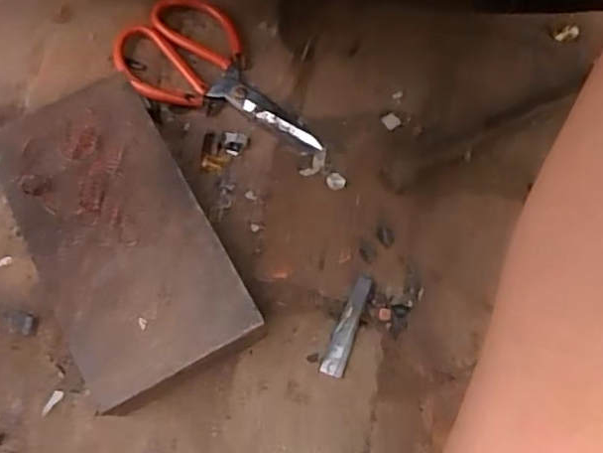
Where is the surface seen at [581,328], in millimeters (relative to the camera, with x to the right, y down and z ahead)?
(107, 39, 240)

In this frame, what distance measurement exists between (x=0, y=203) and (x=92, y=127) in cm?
11.6

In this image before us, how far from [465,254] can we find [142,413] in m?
0.269

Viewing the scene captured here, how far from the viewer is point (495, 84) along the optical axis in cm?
53.5

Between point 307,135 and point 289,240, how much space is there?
9.3 centimetres

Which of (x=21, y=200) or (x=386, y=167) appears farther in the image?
(x=386, y=167)

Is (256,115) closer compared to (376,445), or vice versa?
(376,445)

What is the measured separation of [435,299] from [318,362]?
101mm

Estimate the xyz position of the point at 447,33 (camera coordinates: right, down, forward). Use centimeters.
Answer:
(13.1, -17.2, 56.1)

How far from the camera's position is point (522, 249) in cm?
26.9

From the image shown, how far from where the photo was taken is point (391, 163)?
49.8 centimetres

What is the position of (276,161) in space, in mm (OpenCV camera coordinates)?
(-21, -54, 516)

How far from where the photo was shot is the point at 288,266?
48.5cm

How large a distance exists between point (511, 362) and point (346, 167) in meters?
0.272

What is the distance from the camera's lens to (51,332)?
0.471 m

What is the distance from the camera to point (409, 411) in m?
0.450

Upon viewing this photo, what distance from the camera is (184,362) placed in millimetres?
403

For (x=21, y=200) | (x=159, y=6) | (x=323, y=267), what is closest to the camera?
(x=21, y=200)

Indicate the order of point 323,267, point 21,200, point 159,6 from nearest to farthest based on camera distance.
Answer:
point 21,200
point 323,267
point 159,6

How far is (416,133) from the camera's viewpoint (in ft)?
1.736

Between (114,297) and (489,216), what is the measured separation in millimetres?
289

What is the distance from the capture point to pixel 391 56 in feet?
1.829
